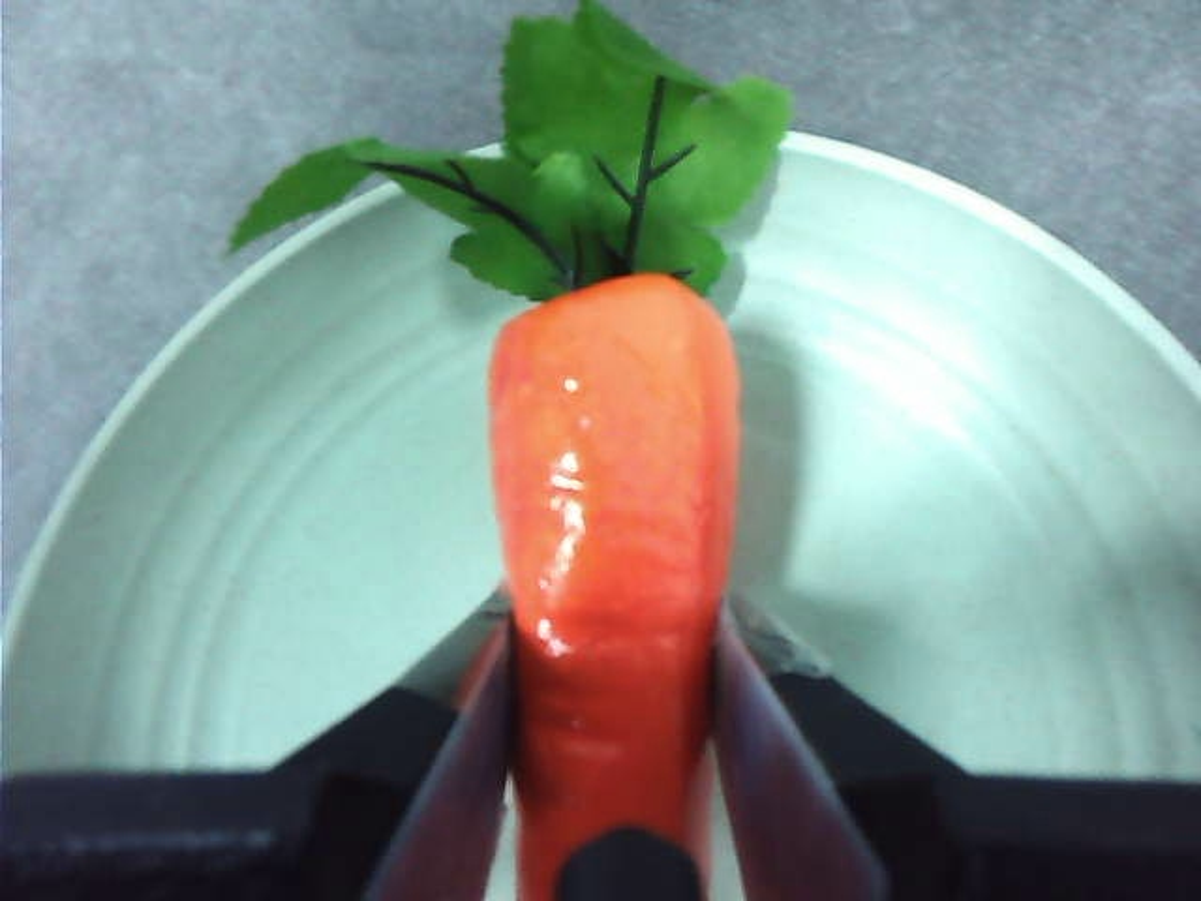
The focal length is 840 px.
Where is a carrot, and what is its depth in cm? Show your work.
Pixel: (614, 376)
Edges: (512, 592), (725, 579)
Apparent size = sqrt((725 - 512)^2 + (592 - 579)^2) = 213 px
Real size: about 3.0 cm
Distance = focal length * real size / apparent size = 840 * 3.0 / 213 = 11.8 cm
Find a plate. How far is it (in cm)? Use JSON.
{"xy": [969, 507], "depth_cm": 14.2}
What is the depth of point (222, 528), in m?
0.164
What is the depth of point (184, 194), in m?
0.196
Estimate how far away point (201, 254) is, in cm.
19.0
